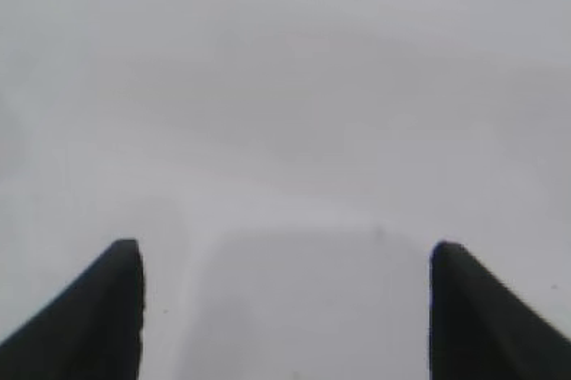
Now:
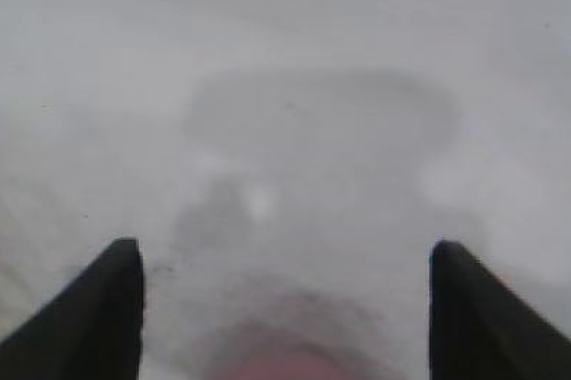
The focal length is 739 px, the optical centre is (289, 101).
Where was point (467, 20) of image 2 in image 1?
hidden
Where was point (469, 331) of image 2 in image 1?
on the gripper
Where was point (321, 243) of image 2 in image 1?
out of view
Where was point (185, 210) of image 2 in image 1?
out of view
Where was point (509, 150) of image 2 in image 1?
out of view
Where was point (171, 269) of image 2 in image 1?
out of view
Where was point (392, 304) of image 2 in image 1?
out of view
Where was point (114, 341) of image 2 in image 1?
on the gripper
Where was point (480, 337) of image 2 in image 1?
on the gripper
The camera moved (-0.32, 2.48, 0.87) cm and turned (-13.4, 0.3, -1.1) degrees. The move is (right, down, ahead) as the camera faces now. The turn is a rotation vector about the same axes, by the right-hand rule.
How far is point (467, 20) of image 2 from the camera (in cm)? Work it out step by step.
In image 1: hidden, so can't triangulate
Depth ≈ 22.9 cm
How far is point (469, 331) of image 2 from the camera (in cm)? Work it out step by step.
In image 1: it moves with the camera, so can't triangulate
Depth ≈ 10.0 cm
